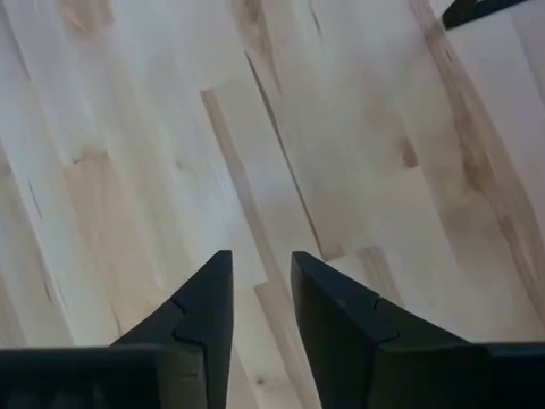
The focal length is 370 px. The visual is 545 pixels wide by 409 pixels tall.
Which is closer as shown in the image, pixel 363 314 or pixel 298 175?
pixel 363 314

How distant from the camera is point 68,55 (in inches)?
11.36

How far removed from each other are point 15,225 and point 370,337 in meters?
0.335

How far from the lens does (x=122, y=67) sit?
28.7 centimetres

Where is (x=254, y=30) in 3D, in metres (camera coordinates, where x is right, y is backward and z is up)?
(-0.014, -0.280, 0.132)

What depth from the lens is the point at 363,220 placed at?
0.926 ft

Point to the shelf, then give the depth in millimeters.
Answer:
(260, 283), 289 millimeters

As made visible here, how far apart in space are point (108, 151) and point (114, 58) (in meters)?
0.075

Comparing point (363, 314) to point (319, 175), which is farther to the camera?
point (319, 175)

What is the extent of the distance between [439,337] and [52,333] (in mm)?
334

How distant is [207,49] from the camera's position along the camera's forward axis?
0.282 m

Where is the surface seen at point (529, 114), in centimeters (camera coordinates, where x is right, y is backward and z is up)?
(17.6, -27.3, 6.2)

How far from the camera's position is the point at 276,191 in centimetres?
28.5

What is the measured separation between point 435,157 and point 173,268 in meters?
0.215

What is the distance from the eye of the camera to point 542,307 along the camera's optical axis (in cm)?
27.8

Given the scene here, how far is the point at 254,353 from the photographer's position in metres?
0.291

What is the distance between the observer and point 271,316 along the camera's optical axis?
11.39 inches
